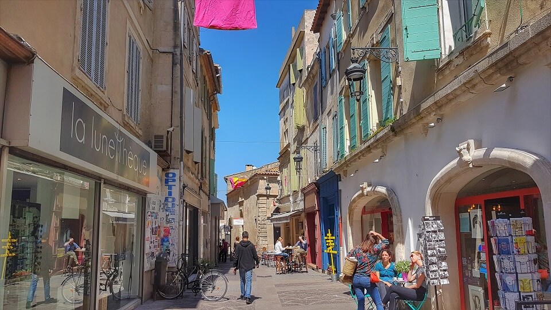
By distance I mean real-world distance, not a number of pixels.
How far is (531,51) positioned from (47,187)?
5.79 metres

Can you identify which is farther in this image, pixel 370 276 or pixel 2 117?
pixel 370 276

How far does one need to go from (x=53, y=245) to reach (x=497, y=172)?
20.1 feet

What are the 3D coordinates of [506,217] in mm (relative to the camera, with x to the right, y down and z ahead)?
(3116, 840, 6254)

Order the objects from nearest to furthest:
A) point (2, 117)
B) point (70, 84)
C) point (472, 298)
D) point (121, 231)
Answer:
point (2, 117) < point (70, 84) < point (472, 298) < point (121, 231)

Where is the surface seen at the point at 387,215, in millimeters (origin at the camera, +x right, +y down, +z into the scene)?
(2784, 1510, 11562)

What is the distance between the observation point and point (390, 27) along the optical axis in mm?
9836

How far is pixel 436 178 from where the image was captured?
7.53 metres

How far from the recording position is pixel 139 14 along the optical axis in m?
11.1

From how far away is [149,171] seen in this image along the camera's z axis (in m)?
10.2

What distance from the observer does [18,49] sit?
4168 mm

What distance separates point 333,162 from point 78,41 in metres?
10.9

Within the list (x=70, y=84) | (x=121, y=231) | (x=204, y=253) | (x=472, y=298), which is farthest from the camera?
(x=204, y=253)

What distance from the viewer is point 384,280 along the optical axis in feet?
25.4

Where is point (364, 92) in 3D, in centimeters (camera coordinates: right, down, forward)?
(220, -155, 1141)

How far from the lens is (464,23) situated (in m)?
7.12

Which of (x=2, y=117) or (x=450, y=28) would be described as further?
(x=450, y=28)

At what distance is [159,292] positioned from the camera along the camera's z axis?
1099cm

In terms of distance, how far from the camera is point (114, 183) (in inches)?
332

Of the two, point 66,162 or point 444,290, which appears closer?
point 66,162

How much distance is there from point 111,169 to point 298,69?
1870cm

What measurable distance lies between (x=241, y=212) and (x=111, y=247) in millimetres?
34529

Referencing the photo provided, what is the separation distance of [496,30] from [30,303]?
673cm
